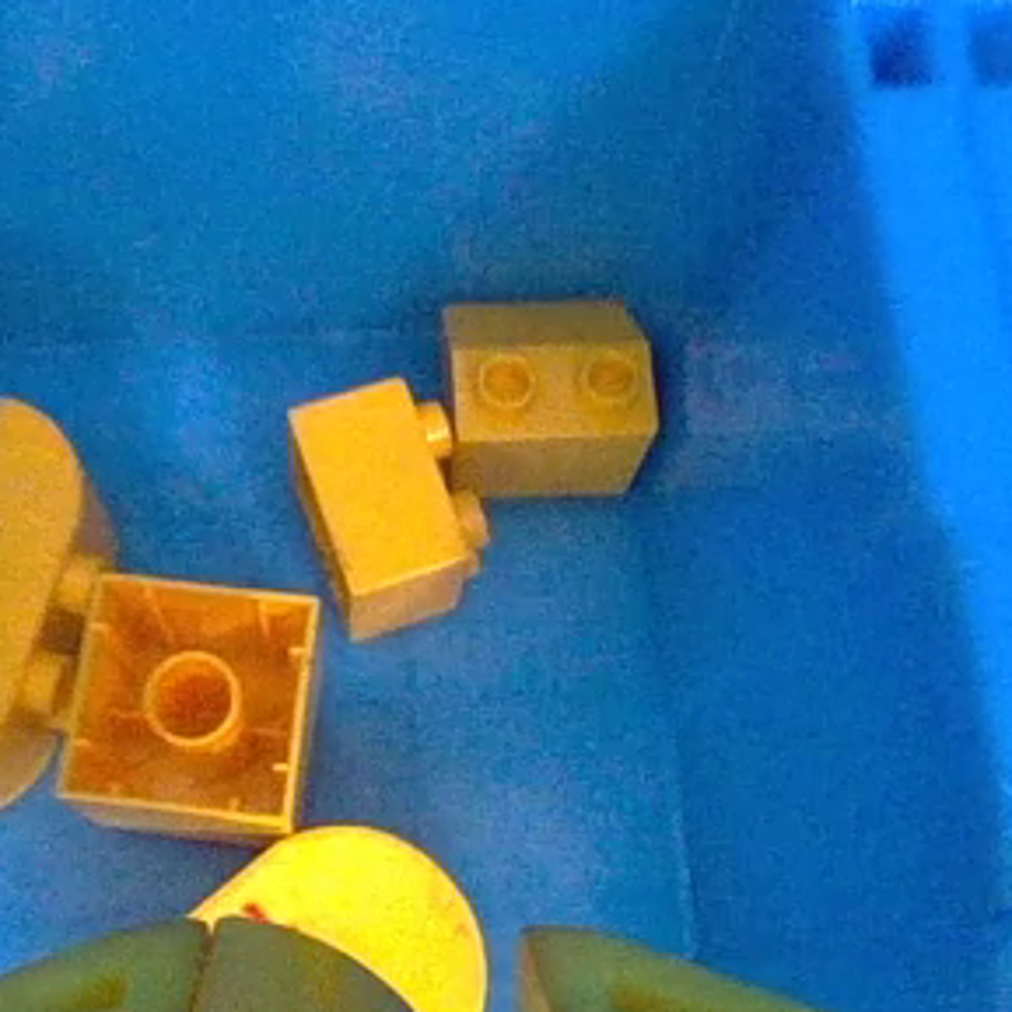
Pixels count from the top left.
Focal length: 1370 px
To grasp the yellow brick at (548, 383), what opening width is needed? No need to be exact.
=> About 3 cm
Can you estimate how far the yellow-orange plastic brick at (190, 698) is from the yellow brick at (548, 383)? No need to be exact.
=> About 8 cm
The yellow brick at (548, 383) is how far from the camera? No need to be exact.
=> About 22 cm
